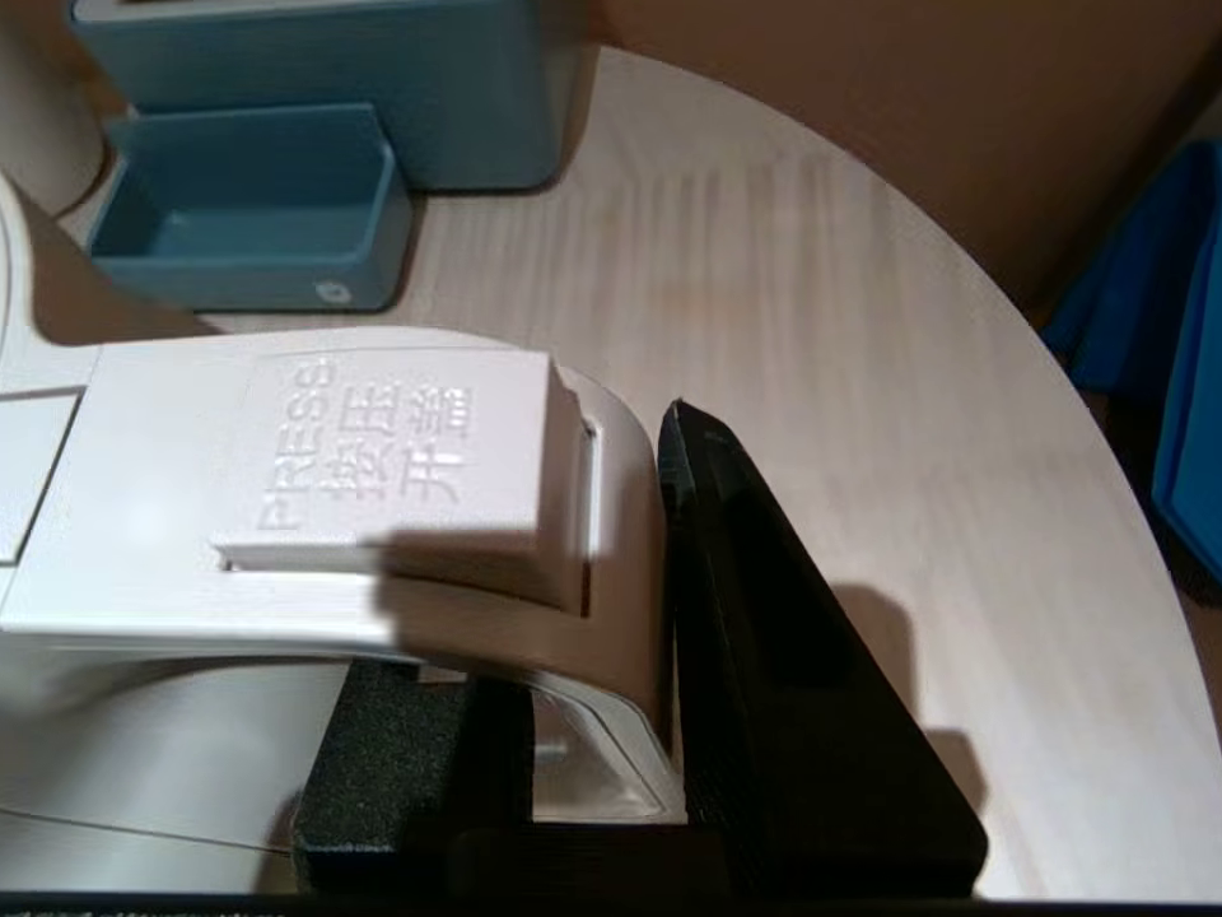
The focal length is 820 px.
Question: To pick up the blue box @ (256, 218), how wide is it across?
1: 42 mm
2: 72 mm
3: 124 mm
4: 24 mm
Answer: 2

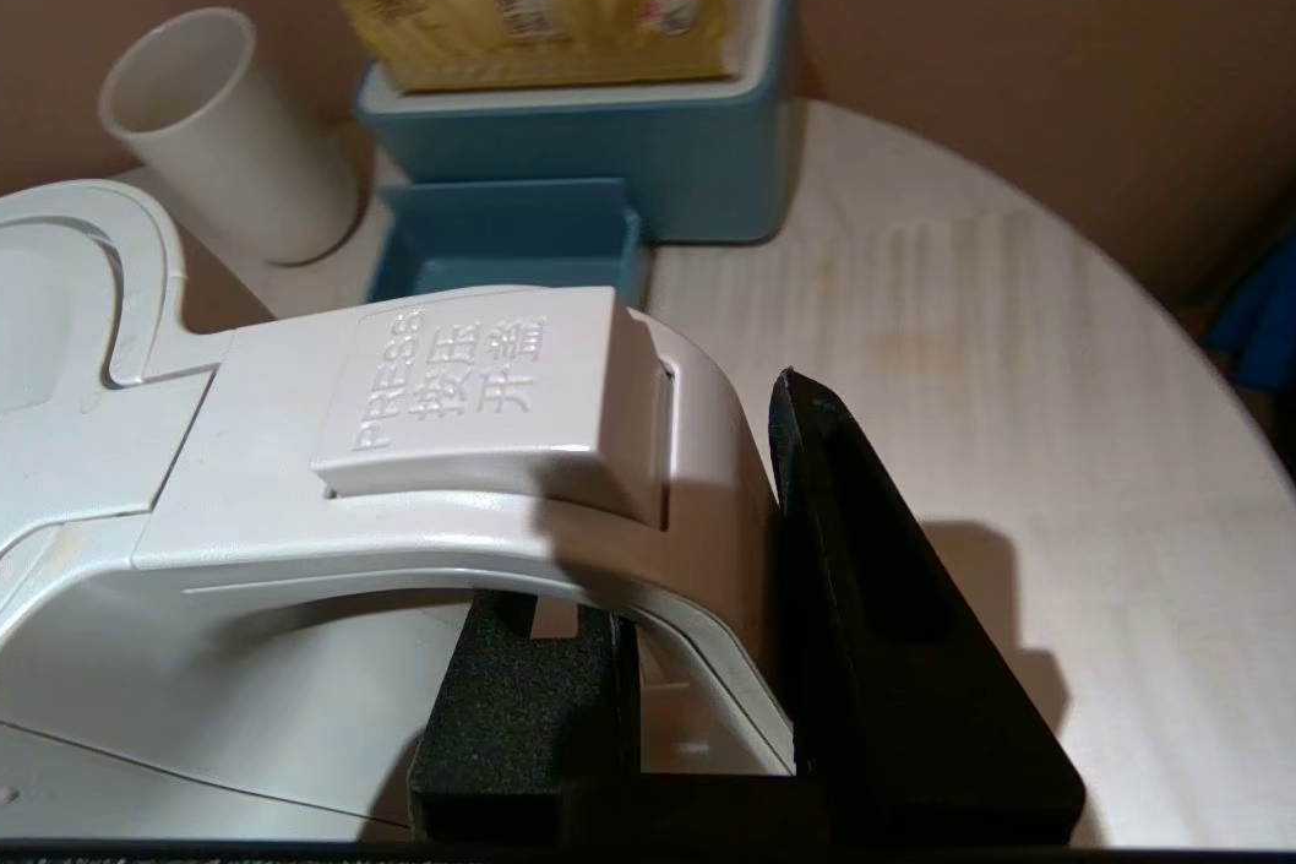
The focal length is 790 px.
Question: To pick up the plain white tumbler @ (268, 204), how wide is it across?
1: 216 mm
2: 123 mm
3: 382 mm
4: 69 mm
Answer: 4

